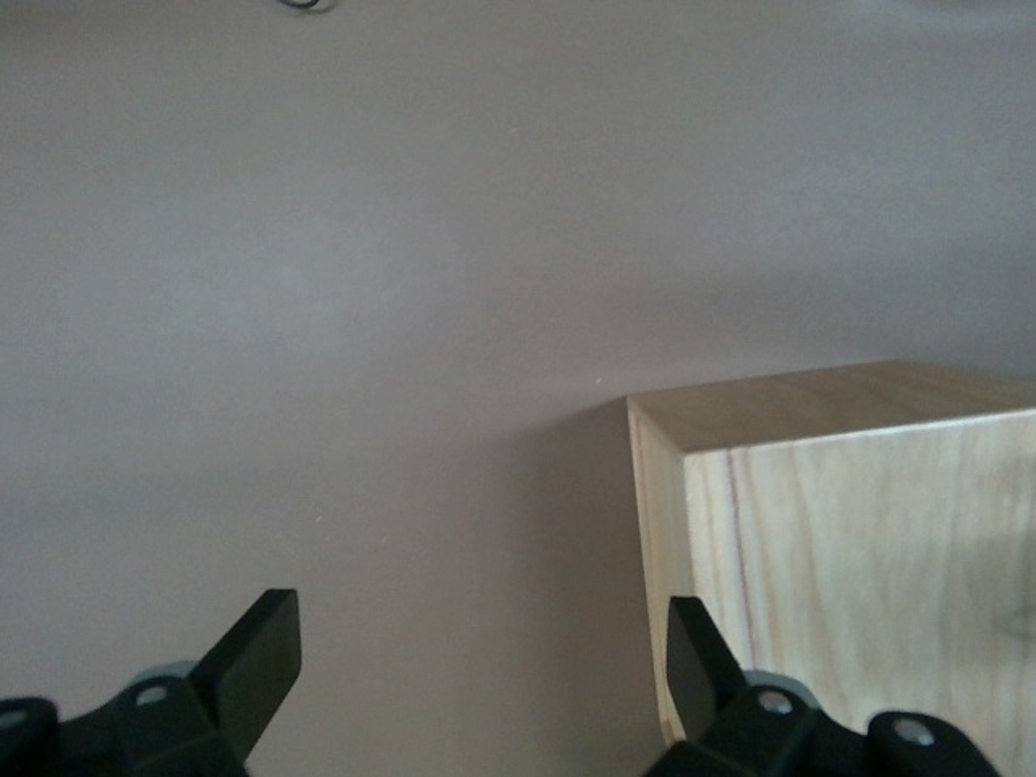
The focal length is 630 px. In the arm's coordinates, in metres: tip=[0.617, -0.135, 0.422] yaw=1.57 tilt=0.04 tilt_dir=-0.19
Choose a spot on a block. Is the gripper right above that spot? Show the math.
Block: pixel (844, 510)
Spot straight below the gripper: (516, 402)
Offset right in the picture ≈ 0.206 m
Offset up in the picture ≈ -0.041 m
Picture right, in the arm's axes = (cos(yaw), sin(yaw)) = (cos(1.57), sin(1.57)) = (0.001, 1.000)
Picture up, in the arm's axes = (-sin(yaw), cos(yaw)) = (-1.000, 0.001)
Move = offset right × picture right + offset up × picture up = 0.206 × (0.001, 1.000) + (-0.041) × (-1.000, 0.001) = (0.041, 0.206) m
New position = tip + move = (0.617, -0.135) + (0.041, 0.206) = (0.658, 0.071) m
Length of the move = √(0.041² + 0.206²) = 0.210 m
Lined up (within 0.02 m)? 0.210 ≥ 0.02, so no
